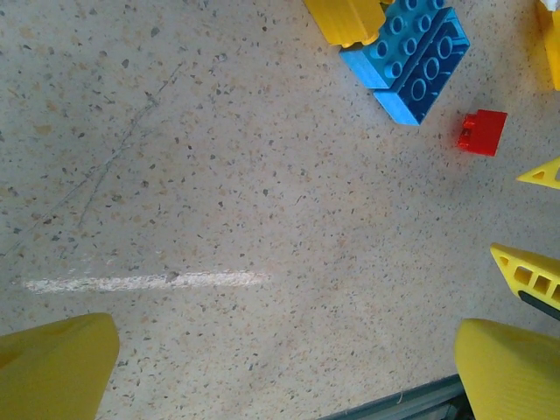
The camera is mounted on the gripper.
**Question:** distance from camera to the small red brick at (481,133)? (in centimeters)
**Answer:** approx. 25.5 centimeters

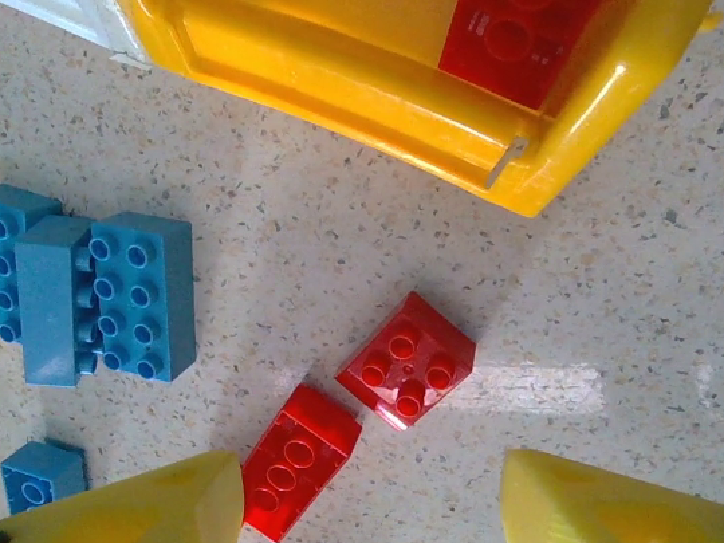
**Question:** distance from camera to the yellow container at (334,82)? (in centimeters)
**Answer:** approx. 13.3 centimeters

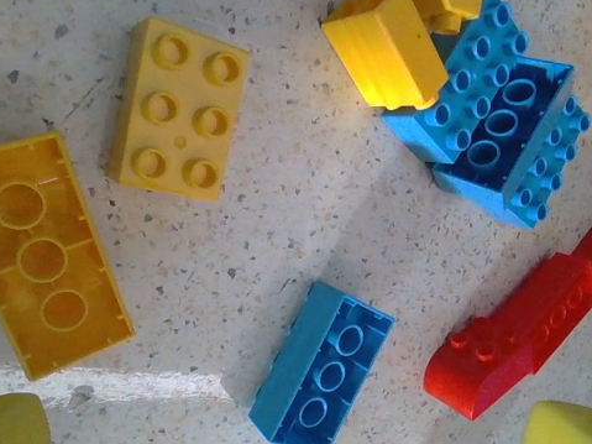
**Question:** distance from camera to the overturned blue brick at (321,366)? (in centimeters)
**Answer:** approx. 18.6 centimeters

